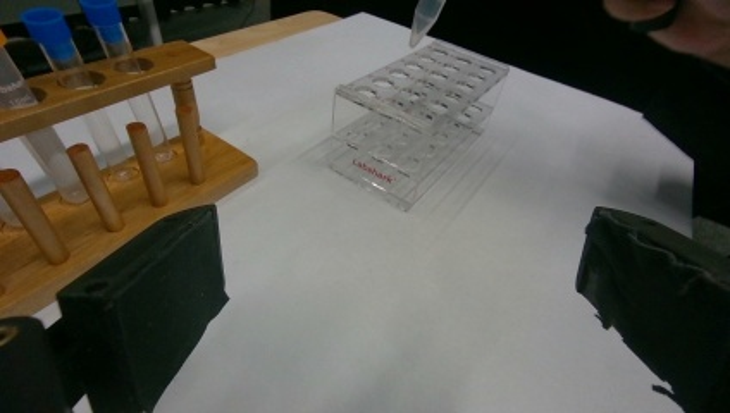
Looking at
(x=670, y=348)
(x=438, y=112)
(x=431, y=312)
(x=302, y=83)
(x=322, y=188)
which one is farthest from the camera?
(x=302, y=83)

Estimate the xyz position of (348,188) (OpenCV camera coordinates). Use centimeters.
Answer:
(-1.3, -1.5, 30.0)

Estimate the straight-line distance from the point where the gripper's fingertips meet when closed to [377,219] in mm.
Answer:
165

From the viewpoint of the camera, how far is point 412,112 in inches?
10.26

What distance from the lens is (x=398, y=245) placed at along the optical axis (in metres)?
0.264

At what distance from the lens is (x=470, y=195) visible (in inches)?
12.35

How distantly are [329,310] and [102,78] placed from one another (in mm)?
188

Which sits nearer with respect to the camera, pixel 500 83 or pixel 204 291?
pixel 204 291

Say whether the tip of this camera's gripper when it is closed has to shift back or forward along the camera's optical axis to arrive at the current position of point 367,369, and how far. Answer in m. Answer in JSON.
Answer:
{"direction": "forward", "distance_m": 0.084}

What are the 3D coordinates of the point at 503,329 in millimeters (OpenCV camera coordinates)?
(83, 74, 224)

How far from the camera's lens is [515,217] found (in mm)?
298

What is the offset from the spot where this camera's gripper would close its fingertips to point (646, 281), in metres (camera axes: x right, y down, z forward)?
(0.043, 0.007, -0.044)

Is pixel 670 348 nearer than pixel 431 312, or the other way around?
pixel 670 348

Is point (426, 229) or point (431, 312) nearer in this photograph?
point (431, 312)

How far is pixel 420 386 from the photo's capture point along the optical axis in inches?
7.63

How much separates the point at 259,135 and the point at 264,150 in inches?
0.95

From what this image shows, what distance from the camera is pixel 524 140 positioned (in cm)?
39.0

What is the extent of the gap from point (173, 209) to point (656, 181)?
42.5cm

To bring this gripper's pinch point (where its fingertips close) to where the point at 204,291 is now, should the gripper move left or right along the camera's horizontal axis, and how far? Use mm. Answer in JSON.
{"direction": "left", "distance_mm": 44}

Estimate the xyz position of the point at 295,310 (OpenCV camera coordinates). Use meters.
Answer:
(-0.041, 0.060, 0.217)

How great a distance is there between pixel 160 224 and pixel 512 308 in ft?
0.713

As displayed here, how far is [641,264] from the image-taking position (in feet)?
0.231

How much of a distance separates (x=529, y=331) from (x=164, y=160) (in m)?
0.273

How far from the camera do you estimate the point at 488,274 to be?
25.3 centimetres

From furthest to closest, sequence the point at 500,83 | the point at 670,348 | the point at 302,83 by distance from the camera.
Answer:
1. the point at 302,83
2. the point at 500,83
3. the point at 670,348

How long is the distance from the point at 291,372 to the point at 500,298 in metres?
0.136

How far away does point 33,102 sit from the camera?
0.184 metres
